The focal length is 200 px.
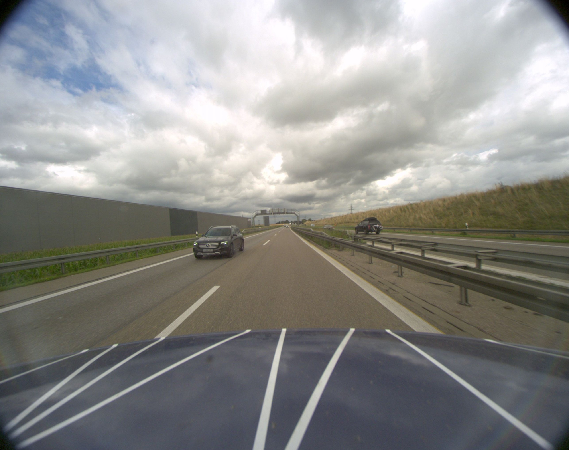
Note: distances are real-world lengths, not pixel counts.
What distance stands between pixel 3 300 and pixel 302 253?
1082 cm

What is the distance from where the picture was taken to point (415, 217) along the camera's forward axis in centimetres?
3835

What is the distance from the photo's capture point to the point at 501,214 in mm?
22690

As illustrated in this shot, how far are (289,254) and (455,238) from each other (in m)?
15.7

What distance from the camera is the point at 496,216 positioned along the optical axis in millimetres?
23292

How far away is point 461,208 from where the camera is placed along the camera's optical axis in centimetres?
3003

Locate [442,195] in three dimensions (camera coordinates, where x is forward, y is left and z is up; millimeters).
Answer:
(37658, -29394, 5405)

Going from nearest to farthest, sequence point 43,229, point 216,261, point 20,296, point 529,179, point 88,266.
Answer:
point 20,296 → point 216,261 → point 88,266 → point 529,179 → point 43,229

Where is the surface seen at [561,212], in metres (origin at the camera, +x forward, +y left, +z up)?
(17.94, -24.61, 1.09)

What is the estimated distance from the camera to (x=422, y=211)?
3885 centimetres

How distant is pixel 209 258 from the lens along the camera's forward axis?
11.1 metres

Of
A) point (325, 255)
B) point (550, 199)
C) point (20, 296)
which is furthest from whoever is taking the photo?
point (550, 199)

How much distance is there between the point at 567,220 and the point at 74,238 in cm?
8973

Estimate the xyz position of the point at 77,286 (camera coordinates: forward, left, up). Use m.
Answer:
(6.32, 6.50, -1.93)

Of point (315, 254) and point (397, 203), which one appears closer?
point (315, 254)

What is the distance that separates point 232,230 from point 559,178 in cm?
3398

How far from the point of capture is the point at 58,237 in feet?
169

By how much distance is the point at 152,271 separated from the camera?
8.13 m

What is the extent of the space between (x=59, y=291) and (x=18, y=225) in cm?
6405

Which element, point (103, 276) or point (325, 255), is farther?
point (325, 255)

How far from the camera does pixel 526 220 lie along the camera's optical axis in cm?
1969

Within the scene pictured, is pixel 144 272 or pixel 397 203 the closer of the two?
pixel 144 272

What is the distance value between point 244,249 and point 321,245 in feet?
19.0
